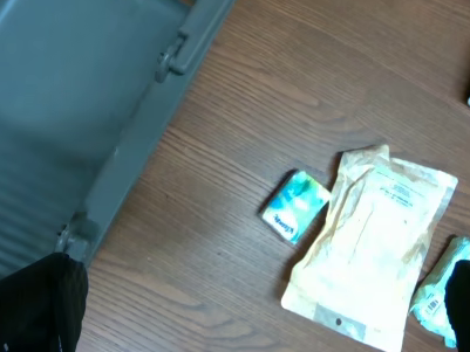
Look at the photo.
If this photo were rotated 180 degrees, would the beige pouch end up left of centre?
Yes.
Would cropping away the left half of this picture keep the beige pouch in view?
Yes.
Would the small teal packet located at (300, 199) survive a crop that discards everything to the right of the gripper?
No.
